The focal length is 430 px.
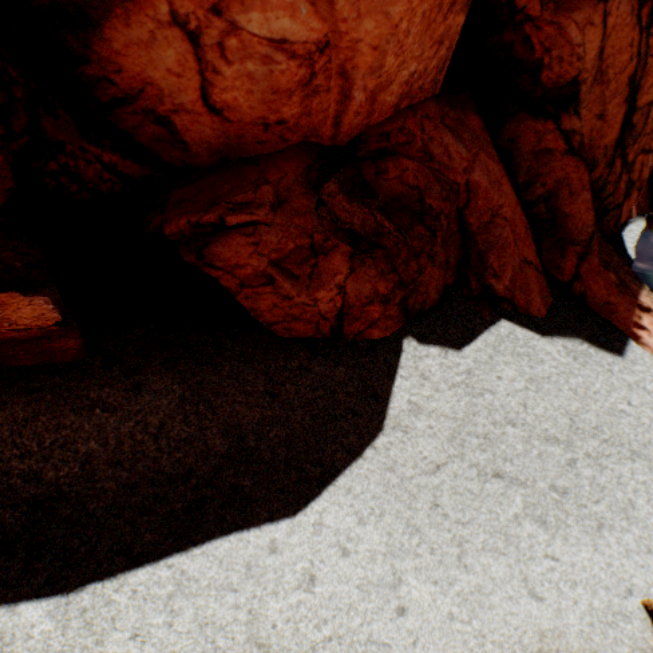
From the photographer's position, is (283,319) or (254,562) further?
(283,319)

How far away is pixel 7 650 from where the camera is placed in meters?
6.13

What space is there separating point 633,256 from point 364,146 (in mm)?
19571

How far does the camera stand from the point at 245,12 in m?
10.7

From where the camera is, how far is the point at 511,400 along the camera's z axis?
35.5 feet

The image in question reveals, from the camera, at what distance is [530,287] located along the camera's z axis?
13680 mm

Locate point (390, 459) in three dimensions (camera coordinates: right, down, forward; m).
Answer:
(1.32, 2.70, 9.02)

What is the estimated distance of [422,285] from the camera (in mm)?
11254

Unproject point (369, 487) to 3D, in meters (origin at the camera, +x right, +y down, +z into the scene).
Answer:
(0.86, 3.09, 8.56)

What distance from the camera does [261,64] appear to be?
37.1 ft

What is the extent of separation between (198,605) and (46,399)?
4293mm

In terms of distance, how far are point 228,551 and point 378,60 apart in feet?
40.6

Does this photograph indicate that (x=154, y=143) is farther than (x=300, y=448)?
Yes

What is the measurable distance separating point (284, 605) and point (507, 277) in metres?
10.6

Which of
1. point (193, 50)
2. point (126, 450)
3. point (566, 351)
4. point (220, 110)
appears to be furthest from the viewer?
point (566, 351)

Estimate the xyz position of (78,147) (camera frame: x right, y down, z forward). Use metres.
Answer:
(-6.69, -4.85, 11.46)

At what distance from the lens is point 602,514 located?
9.65 meters

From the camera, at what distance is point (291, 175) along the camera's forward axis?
11625 millimetres

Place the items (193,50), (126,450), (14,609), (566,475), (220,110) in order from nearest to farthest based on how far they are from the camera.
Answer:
1. (14,609)
2. (126,450)
3. (566,475)
4. (193,50)
5. (220,110)

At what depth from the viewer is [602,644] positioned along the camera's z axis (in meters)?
7.63

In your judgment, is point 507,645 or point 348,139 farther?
point 348,139

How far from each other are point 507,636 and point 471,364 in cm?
559

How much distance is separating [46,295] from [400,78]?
36.4 ft
